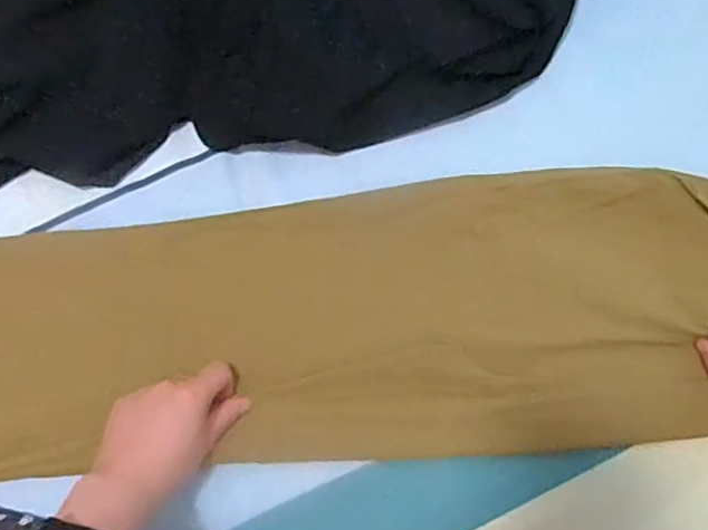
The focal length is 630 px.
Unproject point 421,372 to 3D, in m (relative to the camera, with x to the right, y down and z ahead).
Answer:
(0.054, 0.084, 0.502)

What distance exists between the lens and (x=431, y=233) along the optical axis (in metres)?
0.50

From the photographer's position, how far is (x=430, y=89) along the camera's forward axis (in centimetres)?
52.2

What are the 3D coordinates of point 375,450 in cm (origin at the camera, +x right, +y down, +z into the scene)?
(1.8, 14.5, 50.0)

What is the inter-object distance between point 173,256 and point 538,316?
11.54 inches

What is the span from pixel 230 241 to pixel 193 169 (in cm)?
8.1

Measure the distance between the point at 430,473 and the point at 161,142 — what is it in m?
0.35

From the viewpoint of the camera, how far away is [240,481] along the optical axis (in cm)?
49.0

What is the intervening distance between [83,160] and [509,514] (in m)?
0.45

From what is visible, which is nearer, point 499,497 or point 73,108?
point 499,497

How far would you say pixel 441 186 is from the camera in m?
0.49

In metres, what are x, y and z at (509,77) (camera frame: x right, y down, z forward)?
(0.131, -0.158, 0.525)

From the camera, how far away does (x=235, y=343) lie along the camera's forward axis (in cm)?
51.2

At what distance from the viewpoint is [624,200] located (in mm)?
484

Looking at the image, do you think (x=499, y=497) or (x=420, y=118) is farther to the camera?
(x=420, y=118)

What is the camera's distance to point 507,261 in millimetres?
491

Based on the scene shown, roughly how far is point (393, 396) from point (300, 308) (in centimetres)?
10.2

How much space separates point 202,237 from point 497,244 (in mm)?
233

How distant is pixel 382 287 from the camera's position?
508mm

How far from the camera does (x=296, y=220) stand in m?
0.51
